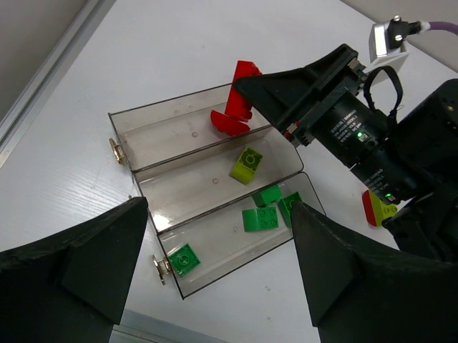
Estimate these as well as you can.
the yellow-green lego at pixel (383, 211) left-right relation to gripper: right
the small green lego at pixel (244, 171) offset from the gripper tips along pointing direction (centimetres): 19
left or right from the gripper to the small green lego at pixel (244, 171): right
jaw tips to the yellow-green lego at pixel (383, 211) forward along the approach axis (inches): 6
